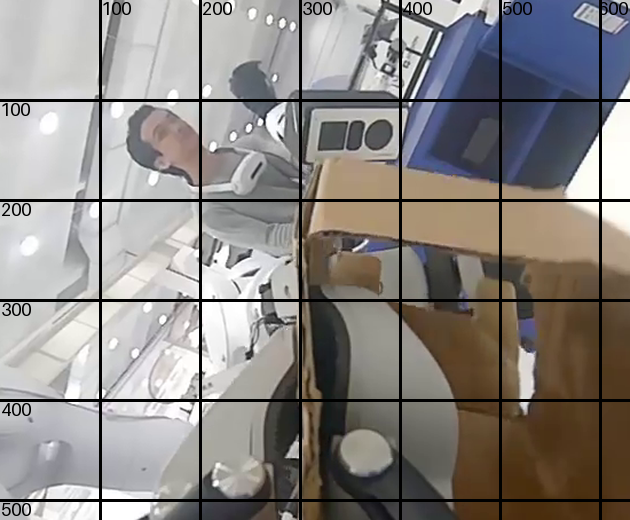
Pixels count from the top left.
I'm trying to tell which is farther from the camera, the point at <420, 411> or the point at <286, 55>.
point at <286, 55>
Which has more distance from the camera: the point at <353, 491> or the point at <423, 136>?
point at <423, 136>
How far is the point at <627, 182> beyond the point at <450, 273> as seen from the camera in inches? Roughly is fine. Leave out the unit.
11
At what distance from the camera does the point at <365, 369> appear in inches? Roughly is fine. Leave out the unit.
4
